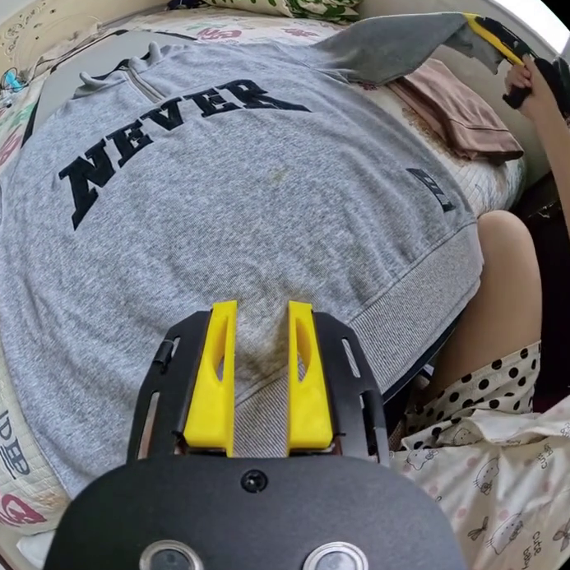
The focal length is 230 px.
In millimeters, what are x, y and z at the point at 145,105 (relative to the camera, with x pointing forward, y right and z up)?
(291, -235, 328)

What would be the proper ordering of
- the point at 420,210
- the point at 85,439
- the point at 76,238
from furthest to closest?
the point at 420,210 > the point at 76,238 > the point at 85,439

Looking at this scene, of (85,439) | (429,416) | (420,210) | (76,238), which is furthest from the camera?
(429,416)

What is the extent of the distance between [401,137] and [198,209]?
1.247ft

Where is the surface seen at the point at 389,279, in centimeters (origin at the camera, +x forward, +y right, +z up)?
(24.5, 11.7, 0.7)

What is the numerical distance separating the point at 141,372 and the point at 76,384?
0.088 metres

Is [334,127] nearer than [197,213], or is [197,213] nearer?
[197,213]

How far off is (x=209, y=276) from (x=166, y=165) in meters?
0.174

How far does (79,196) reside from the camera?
0.229 m

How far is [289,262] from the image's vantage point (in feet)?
0.783

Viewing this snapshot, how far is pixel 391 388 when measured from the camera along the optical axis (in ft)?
0.717

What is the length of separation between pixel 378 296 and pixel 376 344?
50 millimetres

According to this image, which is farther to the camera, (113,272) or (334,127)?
(334,127)

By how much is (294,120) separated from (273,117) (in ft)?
0.110

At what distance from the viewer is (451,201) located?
322 millimetres

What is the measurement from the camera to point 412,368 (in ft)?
0.753

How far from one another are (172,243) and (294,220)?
5.42 inches

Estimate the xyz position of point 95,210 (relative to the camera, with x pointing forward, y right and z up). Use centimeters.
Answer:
(22.7, -24.3, 10.3)

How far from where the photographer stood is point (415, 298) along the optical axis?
244mm

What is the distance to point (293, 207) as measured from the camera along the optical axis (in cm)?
26.1

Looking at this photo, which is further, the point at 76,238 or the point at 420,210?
the point at 420,210

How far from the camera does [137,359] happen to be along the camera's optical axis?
189 millimetres

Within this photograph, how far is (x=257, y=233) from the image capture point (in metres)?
0.245
